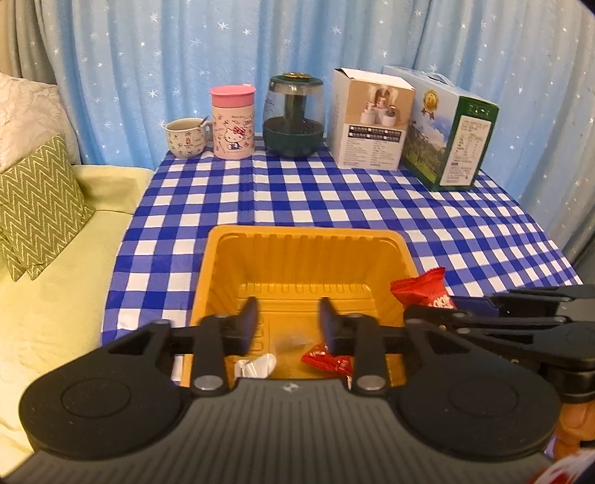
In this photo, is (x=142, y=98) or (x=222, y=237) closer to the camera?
(x=222, y=237)

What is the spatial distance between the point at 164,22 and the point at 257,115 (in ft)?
1.55

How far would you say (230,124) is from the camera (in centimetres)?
49.9

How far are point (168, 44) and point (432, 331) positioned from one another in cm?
93.7

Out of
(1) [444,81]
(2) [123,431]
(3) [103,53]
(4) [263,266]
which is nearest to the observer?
(2) [123,431]

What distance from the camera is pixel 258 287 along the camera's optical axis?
316 millimetres

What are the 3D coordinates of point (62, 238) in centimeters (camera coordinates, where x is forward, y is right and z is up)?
(74.0, -81.0, -1.3)

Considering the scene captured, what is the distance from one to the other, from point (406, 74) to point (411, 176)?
0.23 metres

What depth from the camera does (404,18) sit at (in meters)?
0.50

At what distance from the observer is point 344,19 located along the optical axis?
1.968ft

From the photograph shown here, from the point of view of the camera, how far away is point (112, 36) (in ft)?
2.06

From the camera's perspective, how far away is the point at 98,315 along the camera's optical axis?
2.002ft

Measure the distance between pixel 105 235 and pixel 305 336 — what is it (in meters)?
0.86

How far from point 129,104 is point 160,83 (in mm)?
191

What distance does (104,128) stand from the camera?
2.816 ft

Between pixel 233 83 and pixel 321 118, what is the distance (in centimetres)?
36.4

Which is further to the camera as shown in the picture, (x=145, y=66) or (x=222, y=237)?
(x=145, y=66)

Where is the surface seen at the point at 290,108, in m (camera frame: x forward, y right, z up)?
(0.507, 0.000, 0.249)

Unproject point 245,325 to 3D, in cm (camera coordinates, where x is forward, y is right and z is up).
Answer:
(9.9, -1.6, -3.4)

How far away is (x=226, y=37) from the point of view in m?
0.63

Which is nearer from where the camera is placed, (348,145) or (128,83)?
(348,145)

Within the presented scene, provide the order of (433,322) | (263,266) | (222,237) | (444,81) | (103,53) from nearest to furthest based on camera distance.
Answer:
(433,322) → (222,237) → (263,266) → (444,81) → (103,53)

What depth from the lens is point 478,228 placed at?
0.42 metres
